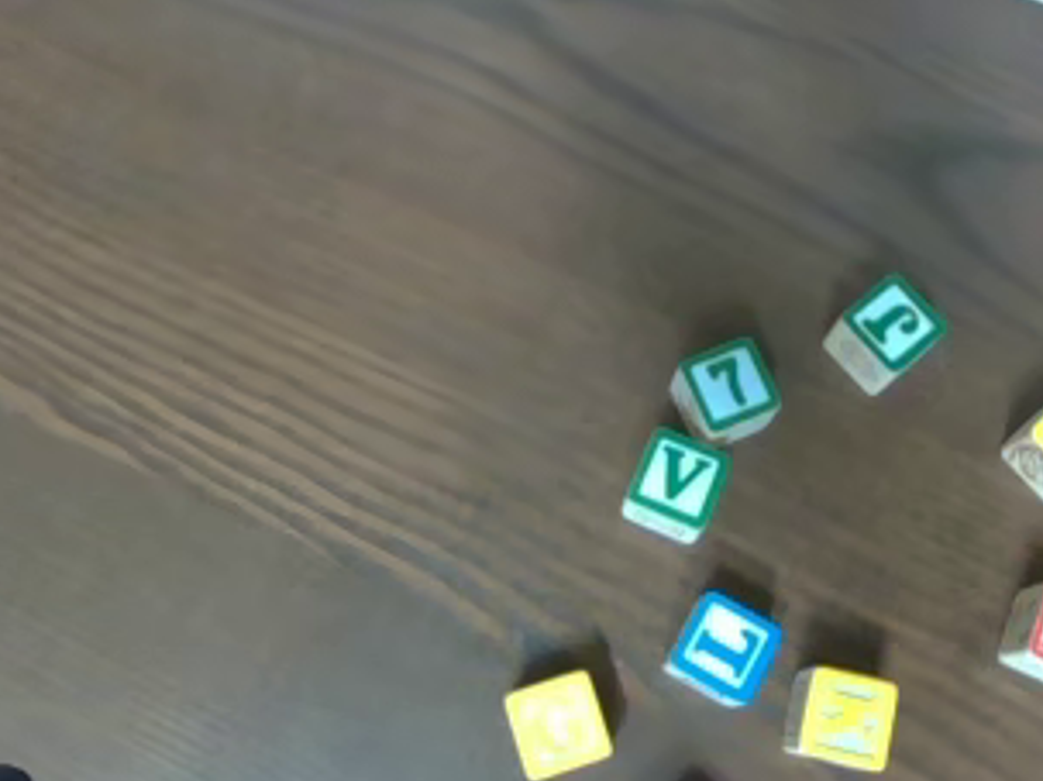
<question>Would you mind estimating how wide the yellow cube at pixel (555, 717) is? [cm]</question>
<answer>Somewhere near 3.0 centimeters.</answer>
<question>teleop here, will the blue cube at pixel (731, 641) fit between the pads at 4.3 centimeters open?</question>
<answer>yes</answer>
<question>how far away is the blue cube at pixel (731, 641) from the camera in this shot
[cm]</question>
<answer>It's about 38.9 centimeters away.</answer>
